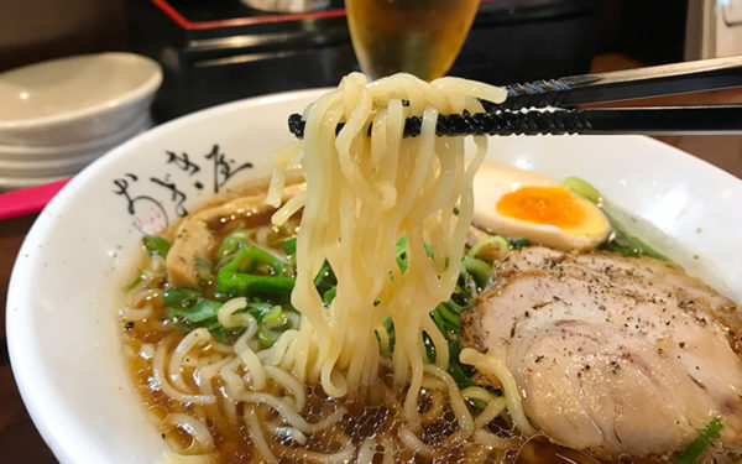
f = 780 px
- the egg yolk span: 0.032 metres
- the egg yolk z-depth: 0.286 metres
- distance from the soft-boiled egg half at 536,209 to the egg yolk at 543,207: 0.003 metres
